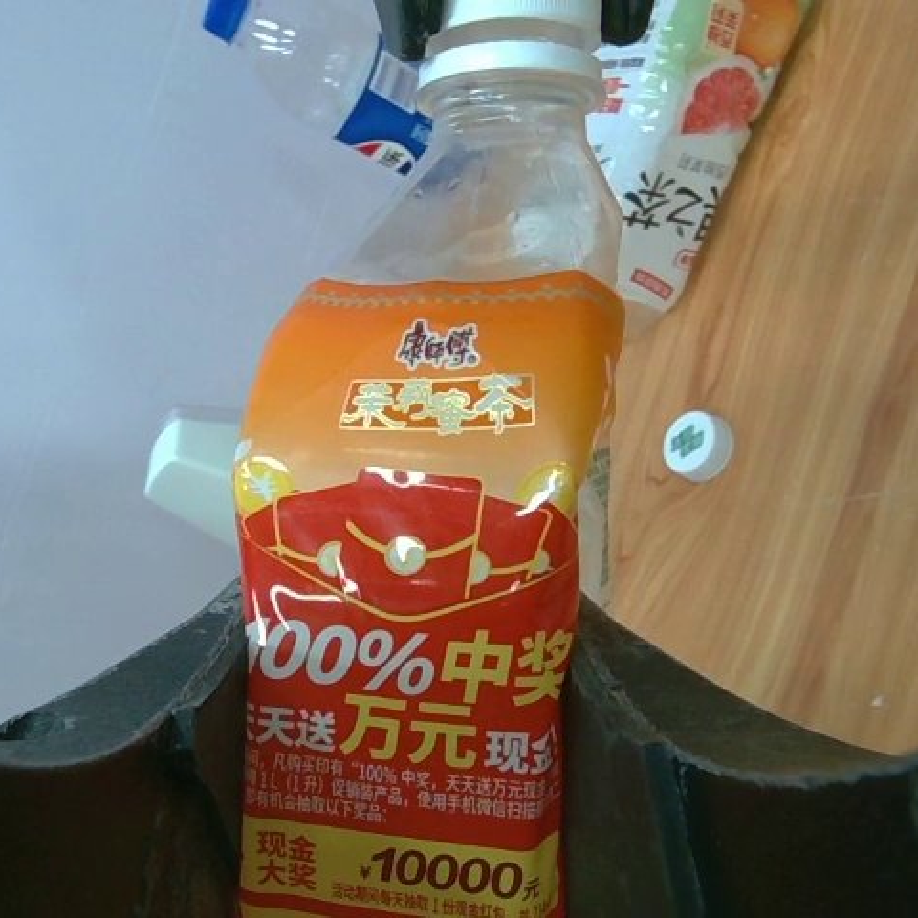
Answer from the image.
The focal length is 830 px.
An arrow in the image starts at the white bottle cap near (697,448) and ends at the larger bottle near (427,415). Ignoring vertical movement, which way does it point, right or left?
Answer: left
Adding atmospheric haze in post, where far objects fade toward gray, which of the larger bottle near (427,415) or the smaller bottle near (343,85) would keep more of its original color?
Answer: the larger bottle
If motion from the smaller bottle near (343,85)'s position to the white bottle cap near (697,448)'s position continued one more equal step, would it end up to the right or left of the white bottle cap near (697,448)?
Answer: right
Would the white bottle cap near (697,448) lead if the larger bottle near (427,415) and the white bottle cap near (697,448) got reeled in toward the camera together?
Answer: no
